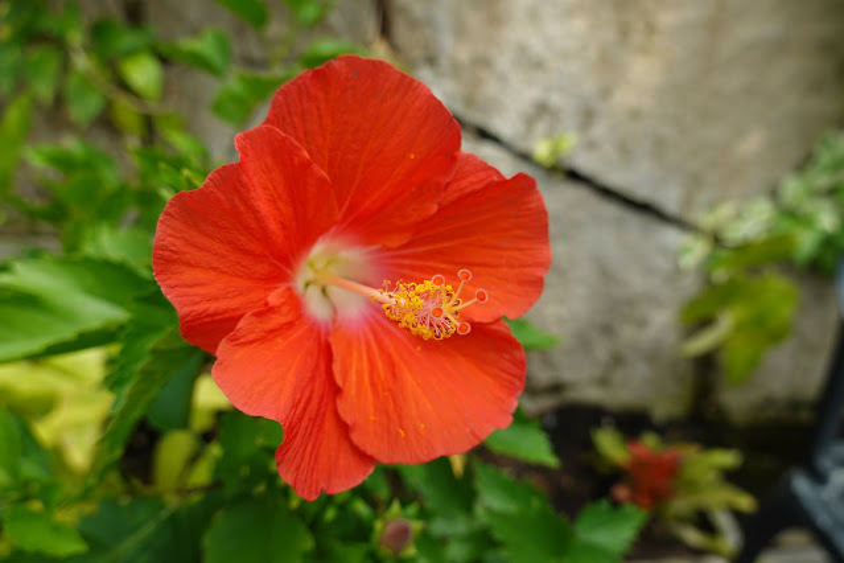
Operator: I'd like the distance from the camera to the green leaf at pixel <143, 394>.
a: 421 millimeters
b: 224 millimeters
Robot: b
